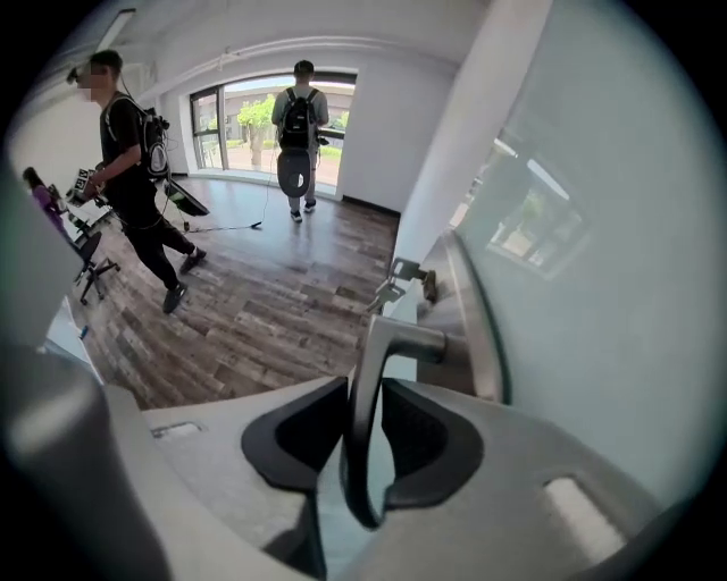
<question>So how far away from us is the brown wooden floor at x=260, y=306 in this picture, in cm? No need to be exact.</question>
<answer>~113 cm</answer>
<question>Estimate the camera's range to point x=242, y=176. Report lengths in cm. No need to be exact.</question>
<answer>~219 cm</answer>
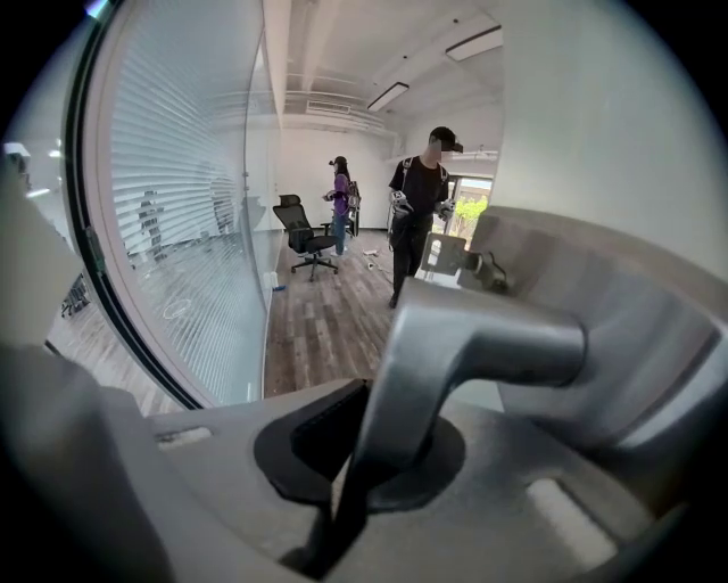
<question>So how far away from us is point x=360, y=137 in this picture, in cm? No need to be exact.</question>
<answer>~341 cm</answer>
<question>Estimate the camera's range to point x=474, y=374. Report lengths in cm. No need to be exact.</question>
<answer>~6 cm</answer>
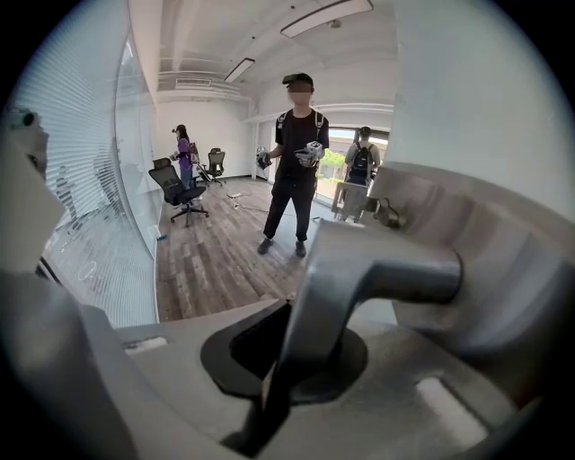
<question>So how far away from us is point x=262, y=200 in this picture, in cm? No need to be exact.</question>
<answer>~285 cm</answer>
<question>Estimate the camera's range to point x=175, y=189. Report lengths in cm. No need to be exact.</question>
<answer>~153 cm</answer>
